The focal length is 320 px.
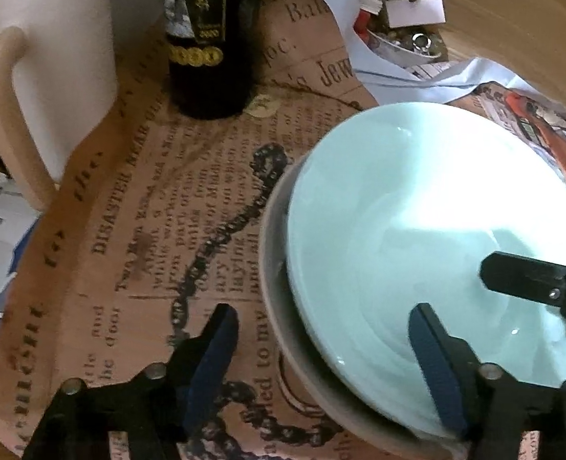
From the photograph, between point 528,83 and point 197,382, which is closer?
point 197,382

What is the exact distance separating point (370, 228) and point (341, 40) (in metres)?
0.184

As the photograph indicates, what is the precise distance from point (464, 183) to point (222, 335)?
0.447 ft

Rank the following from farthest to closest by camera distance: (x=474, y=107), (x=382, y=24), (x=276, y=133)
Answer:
(x=474, y=107) → (x=382, y=24) → (x=276, y=133)

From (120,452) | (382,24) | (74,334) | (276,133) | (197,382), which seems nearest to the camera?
(197,382)

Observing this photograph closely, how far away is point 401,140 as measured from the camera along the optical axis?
0.135 meters

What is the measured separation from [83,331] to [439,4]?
0.428 m

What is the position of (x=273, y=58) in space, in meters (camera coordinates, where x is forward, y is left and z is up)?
(0.232, 0.012, 0.141)

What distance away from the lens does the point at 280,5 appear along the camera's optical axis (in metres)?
0.208

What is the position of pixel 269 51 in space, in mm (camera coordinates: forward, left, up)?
(229, 15, 146)

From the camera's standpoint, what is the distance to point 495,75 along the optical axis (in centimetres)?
36.6

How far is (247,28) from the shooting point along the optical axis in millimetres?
187

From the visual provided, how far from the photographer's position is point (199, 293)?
14.4 cm

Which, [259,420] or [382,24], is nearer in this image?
[259,420]

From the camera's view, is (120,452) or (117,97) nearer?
(120,452)

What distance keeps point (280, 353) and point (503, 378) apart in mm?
95

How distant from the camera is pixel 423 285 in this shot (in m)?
0.137

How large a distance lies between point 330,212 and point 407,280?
0.173 feet

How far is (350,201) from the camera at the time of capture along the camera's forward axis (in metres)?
0.131

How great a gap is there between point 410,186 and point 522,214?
0.067m

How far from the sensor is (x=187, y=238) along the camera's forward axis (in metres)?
0.163

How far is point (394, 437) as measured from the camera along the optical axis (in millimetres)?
74

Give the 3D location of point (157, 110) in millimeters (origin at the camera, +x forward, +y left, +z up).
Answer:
(226, 103, 94)
